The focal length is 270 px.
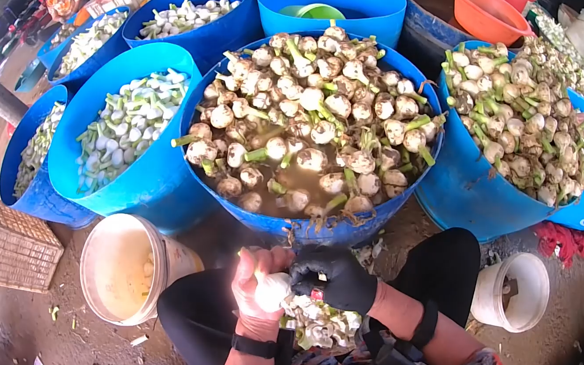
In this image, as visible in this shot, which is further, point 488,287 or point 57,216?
point 57,216

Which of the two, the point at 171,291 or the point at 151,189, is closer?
the point at 171,291

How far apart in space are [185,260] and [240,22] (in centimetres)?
80.4

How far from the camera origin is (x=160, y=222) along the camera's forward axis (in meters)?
0.742

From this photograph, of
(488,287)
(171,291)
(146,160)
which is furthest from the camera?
(488,287)

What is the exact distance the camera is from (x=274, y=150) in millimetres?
557

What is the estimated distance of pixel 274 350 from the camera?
32.7 cm

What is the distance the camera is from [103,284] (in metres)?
0.610

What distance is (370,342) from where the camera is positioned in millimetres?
406

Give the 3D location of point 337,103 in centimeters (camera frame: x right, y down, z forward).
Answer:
(9.7, -16.8, 55.2)

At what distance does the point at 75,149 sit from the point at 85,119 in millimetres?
116

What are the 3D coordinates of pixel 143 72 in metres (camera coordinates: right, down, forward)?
(-0.538, -0.427, 0.833)

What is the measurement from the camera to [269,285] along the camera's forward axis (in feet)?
1.027

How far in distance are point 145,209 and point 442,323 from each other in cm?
70.8

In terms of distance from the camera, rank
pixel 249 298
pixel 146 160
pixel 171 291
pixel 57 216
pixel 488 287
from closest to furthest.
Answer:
pixel 249 298 < pixel 171 291 < pixel 146 160 < pixel 488 287 < pixel 57 216

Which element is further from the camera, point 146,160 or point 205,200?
point 205,200

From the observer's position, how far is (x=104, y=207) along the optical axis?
1.870ft

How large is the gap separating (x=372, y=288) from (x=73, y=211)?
1.108 metres

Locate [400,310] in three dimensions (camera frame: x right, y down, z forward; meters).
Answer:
(0.135, 0.152, 0.284)

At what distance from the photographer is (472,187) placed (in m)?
0.551

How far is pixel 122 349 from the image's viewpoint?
0.738 meters

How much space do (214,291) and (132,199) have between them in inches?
13.14

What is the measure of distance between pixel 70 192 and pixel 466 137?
1063 mm
